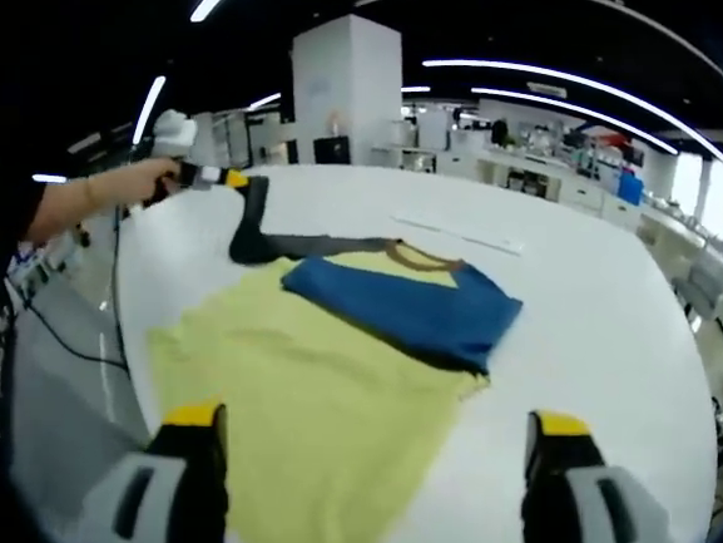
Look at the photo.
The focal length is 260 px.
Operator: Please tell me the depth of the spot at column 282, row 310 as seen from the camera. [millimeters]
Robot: 312 mm
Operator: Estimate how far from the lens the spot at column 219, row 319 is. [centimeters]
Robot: 30.9 cm
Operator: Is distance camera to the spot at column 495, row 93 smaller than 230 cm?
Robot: nope
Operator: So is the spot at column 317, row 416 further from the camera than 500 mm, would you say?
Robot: nope
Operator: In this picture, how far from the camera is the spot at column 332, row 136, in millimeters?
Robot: 2853 mm
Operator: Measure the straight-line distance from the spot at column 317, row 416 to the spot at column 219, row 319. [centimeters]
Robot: 20.0 cm
